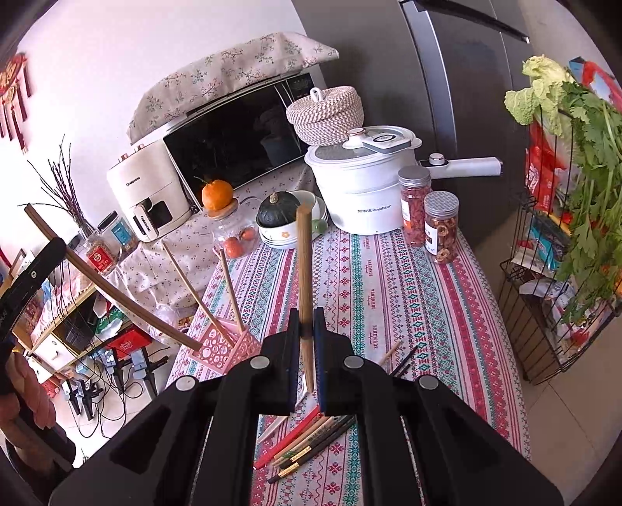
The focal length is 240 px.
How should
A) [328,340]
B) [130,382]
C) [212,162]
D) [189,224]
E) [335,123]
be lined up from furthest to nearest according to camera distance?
1. [130,382]
2. [189,224]
3. [212,162]
4. [335,123]
5. [328,340]

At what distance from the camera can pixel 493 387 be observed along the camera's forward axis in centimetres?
19.8

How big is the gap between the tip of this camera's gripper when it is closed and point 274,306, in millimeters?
327

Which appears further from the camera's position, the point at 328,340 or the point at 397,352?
the point at 397,352

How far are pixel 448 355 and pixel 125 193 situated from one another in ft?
2.87

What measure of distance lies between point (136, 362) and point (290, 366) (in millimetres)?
976

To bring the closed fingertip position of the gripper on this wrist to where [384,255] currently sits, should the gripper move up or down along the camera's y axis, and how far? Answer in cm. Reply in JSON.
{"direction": "up", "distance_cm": 3.9}

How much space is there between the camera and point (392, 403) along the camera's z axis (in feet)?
0.18

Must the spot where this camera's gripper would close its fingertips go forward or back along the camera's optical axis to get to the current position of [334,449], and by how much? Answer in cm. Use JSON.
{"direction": "forward", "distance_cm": 9.7}

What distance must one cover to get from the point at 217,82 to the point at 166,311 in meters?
0.72

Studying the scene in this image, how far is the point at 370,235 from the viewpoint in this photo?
501 mm

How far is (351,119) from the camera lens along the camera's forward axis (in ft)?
1.40

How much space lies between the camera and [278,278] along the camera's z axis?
0.50 m

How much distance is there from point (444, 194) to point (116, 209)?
1.11 meters

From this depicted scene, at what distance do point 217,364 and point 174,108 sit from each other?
0.57 metres

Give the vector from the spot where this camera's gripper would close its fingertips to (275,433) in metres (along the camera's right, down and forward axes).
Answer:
(-0.045, 0.207, 0.134)

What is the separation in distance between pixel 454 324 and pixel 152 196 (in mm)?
807

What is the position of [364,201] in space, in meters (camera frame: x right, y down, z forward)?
(0.106, -0.103, 0.427)

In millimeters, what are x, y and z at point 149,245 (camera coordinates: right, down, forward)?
(-533, -39, 688)

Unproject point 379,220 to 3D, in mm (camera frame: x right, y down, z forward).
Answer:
(143, -72, 451)

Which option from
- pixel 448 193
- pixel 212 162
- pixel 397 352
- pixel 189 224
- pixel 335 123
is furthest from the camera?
pixel 189 224

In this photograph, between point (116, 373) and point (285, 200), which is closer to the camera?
point (285, 200)

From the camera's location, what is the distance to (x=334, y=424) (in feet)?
0.83

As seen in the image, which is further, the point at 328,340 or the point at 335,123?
the point at 335,123

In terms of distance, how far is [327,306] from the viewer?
1.339 ft

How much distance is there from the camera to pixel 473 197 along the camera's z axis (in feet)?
1.85

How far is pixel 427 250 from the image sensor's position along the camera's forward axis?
0.42 m
